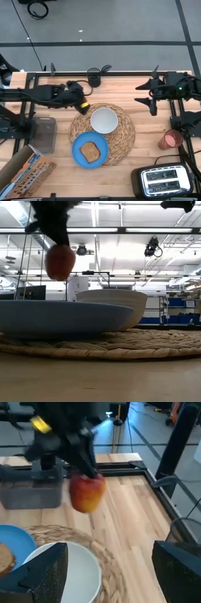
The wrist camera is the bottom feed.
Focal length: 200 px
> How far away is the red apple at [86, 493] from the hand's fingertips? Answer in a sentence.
Measured at the fingertips, my distance to the red apple at [86, 493] is 25.8 cm.
